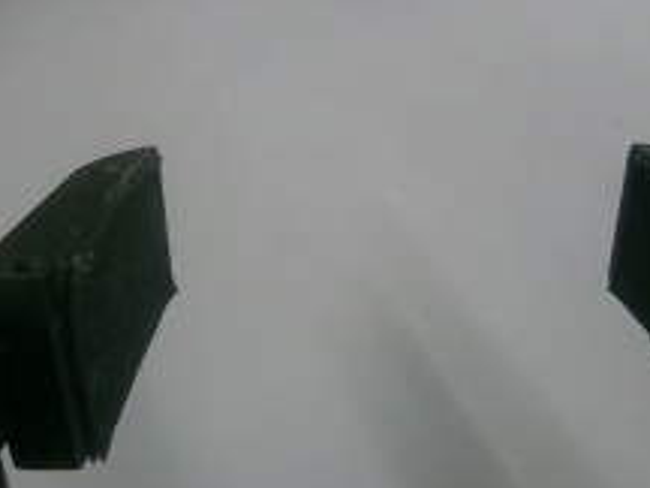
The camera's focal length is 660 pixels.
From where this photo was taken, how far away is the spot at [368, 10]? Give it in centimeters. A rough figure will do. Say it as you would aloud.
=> Twenty-six centimetres.
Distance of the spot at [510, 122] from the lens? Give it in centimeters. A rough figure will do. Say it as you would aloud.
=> Twenty-one centimetres.
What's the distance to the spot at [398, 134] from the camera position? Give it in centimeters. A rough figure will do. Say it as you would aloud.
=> Twenty-two centimetres.
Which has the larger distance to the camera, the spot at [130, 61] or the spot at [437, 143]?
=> The spot at [130, 61].
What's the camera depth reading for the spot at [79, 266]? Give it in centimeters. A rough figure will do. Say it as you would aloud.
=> Seven centimetres.
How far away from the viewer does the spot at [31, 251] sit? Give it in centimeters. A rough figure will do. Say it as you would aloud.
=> Seven centimetres.
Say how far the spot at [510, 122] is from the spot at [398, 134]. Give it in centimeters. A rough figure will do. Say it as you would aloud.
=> Four centimetres.
